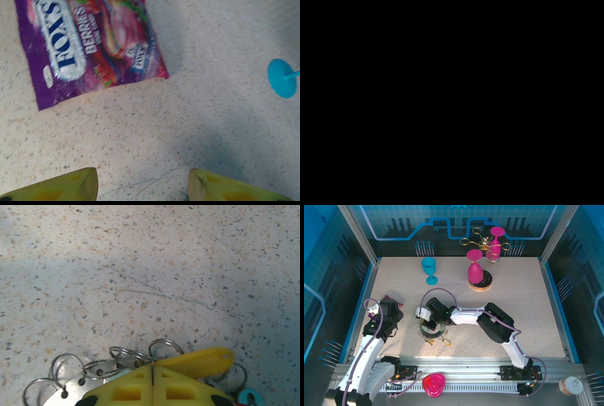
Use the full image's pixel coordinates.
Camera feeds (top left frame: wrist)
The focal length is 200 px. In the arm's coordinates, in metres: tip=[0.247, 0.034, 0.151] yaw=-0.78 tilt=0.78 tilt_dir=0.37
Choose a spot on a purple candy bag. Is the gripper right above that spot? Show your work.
Purple candy bag: pixel (88, 42)
Where the gripper would land: (97, 163)
Gap right in the image ≈ -0.023 m
Gap up in the image ≈ 0.128 m
Image right, in the arm's axes = (cos(yaw), sin(yaw)) = (cos(-0.78), sin(-0.78)) = (0.711, -0.703)
Image up, in the arm's axes = (-sin(yaw), cos(yaw)) = (0.703, 0.711)
Move = gap right × image right + gap up × image up = -0.023 × (0.711, -0.703) + 0.128 × (0.703, 0.711) = (0.074, 0.107) m
Target = tip + move = (0.247, 0.034) + (0.074, 0.107) = (0.321, 0.141) m
Distance to move = √(0.074² + 0.107²) = 0.130 m
Lined up (within 0.02 m)? 0.130 ≥ 0.02, so no
